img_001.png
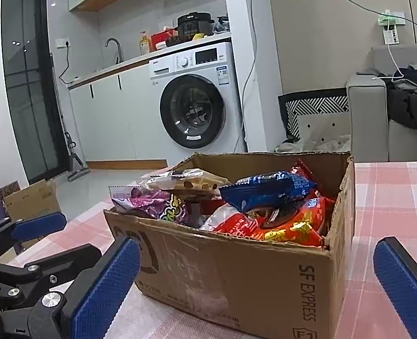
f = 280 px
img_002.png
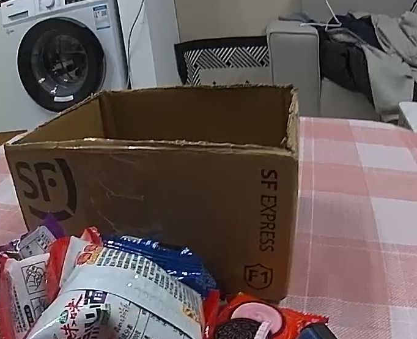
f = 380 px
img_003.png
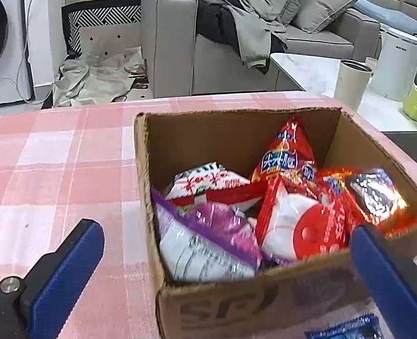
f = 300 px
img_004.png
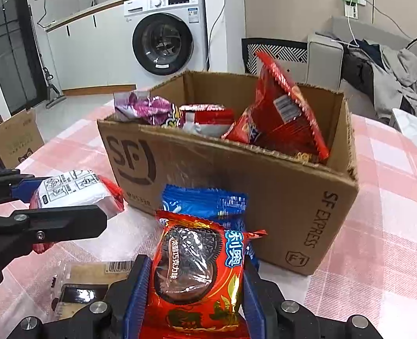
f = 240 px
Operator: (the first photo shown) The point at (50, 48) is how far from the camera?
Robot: 246.2 cm, roughly.
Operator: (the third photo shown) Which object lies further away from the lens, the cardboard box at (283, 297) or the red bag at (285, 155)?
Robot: The red bag.
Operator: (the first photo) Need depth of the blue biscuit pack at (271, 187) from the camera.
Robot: Estimated at 22.7 cm.
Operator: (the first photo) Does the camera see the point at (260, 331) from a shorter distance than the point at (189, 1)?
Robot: Yes.
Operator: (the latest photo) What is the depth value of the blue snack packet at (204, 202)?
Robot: Looks like 13.3 cm.
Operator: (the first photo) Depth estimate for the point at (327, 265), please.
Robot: About 14.4 cm from the camera.
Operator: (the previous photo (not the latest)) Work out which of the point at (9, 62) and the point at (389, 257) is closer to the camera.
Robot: The point at (389, 257).
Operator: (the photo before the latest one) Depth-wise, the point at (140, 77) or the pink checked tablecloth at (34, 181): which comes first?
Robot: Should be the pink checked tablecloth at (34, 181).
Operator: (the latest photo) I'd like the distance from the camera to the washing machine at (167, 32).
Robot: The depth is 166.6 cm.
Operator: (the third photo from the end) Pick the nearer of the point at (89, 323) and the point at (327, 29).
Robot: the point at (89, 323)
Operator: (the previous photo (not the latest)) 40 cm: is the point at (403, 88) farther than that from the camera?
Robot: Yes.
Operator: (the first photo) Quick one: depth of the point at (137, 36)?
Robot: Around 257.3 cm.
